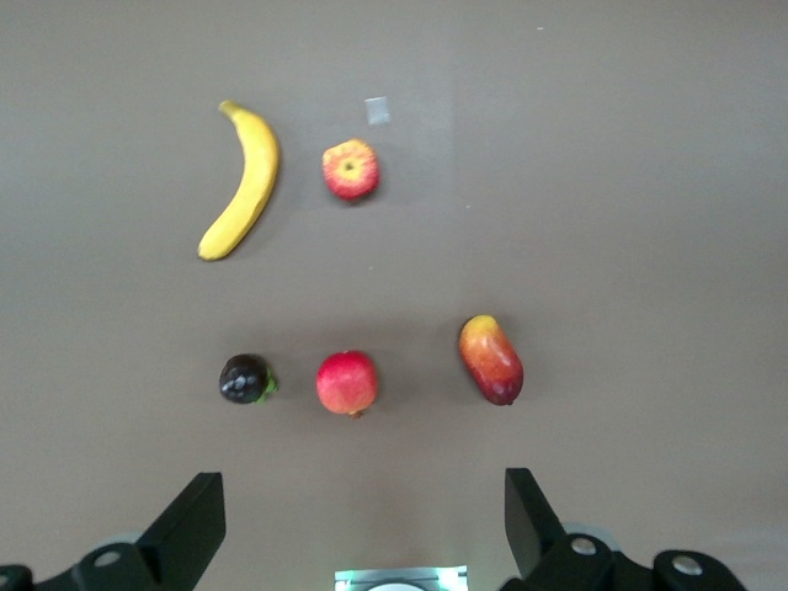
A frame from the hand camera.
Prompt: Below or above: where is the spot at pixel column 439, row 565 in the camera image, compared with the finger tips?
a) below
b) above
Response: a) below

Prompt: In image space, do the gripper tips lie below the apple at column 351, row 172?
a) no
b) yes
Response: b) yes

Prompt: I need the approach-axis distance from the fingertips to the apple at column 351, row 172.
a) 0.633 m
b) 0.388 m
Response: b) 0.388 m

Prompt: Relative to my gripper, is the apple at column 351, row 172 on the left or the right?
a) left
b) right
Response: a) left

